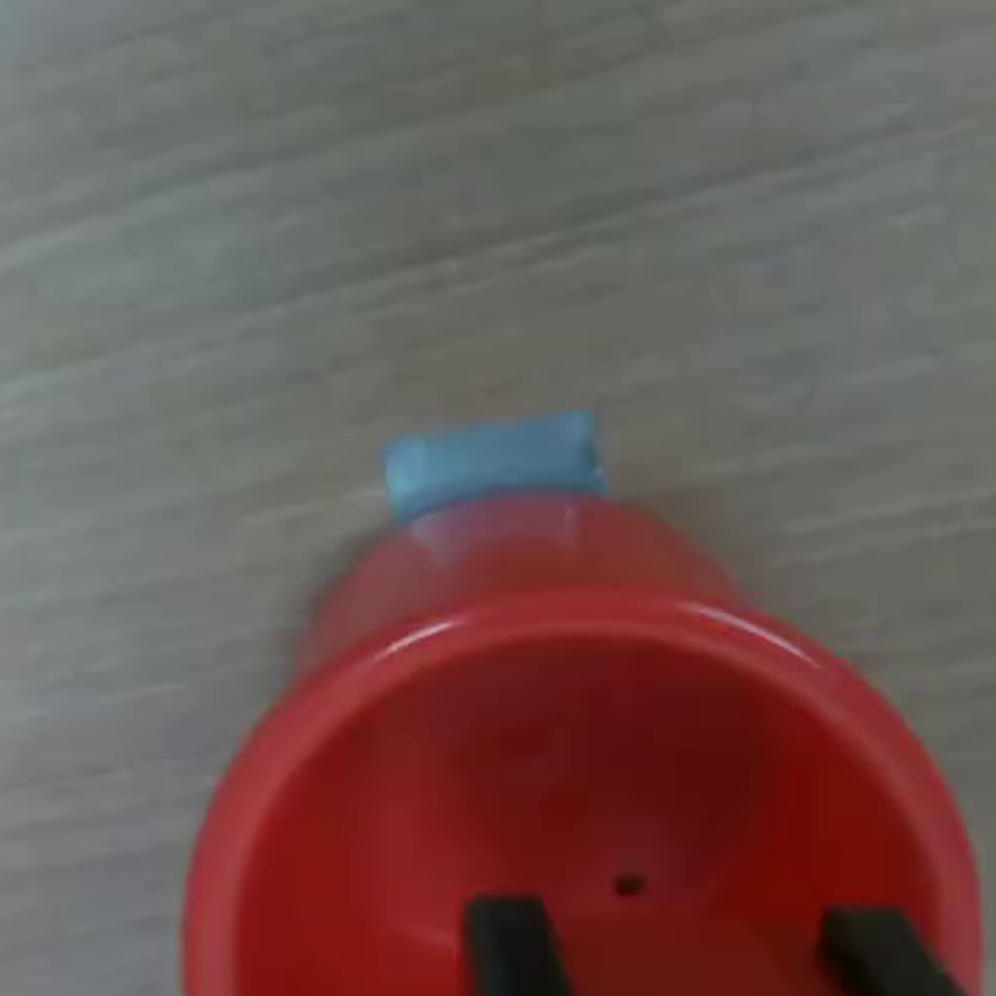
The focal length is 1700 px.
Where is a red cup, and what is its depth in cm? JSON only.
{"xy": [583, 815], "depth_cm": 27.1}
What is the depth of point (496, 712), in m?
0.267
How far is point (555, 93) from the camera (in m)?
0.255
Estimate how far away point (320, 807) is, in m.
0.247
